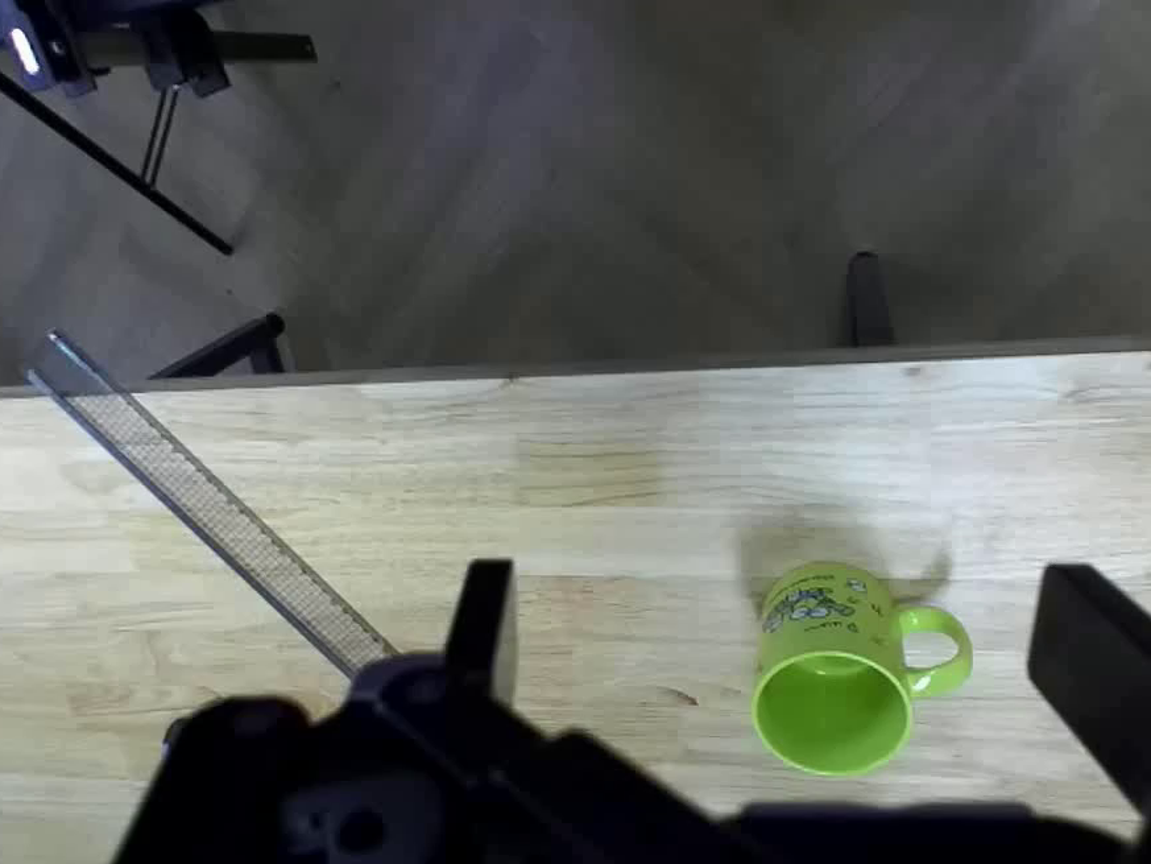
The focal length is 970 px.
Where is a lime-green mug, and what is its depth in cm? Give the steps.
Pixel: (836, 690)
Opposite edges: (799, 767), (889, 591)
Size in pixels = sqrt((889 - 799)^2 + (767 - 591)^2) = 198 px
Actual size ≈ 11.6 cm
Distance = focal length * actual size / size in pixels = 970 * 11.6 / 198 = 56.8 cm
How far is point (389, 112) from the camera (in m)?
1.225
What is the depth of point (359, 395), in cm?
61.1
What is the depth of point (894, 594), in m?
0.594
